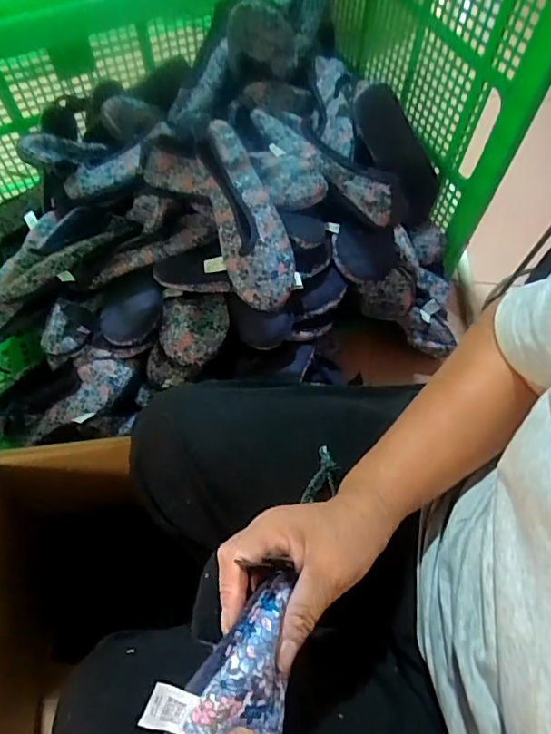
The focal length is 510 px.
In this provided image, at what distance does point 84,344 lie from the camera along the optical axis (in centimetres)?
73.3

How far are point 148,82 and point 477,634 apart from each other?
104.1 cm

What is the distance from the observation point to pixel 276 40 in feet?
2.476

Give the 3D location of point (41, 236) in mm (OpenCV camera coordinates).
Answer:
(-420, -235, 890)

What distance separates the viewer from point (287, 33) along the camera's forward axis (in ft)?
2.461

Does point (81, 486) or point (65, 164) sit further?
point (65, 164)

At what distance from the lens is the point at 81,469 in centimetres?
61.2

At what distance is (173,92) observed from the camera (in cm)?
98.2

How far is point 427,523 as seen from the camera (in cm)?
43.1

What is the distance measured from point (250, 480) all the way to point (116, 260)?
1.613 feet

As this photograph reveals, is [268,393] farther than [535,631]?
Yes

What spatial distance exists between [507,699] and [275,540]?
0.155 metres

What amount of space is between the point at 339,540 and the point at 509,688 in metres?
0.120

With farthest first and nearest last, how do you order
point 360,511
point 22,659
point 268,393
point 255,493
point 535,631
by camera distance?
1. point 22,659
2. point 268,393
3. point 255,493
4. point 360,511
5. point 535,631

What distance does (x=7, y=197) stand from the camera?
3.368 feet

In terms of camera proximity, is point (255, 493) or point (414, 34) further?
point (414, 34)

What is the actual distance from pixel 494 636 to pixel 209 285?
0.553m

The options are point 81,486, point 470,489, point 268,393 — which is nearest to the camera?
point 470,489

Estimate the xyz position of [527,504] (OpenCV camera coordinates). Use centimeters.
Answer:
(15.1, 8.3, 31.6)

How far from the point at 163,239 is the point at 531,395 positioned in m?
0.584

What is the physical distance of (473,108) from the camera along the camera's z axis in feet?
2.410

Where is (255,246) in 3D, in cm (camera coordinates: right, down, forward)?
(-2.8, -16.8, 70.0)

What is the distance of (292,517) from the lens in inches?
13.65
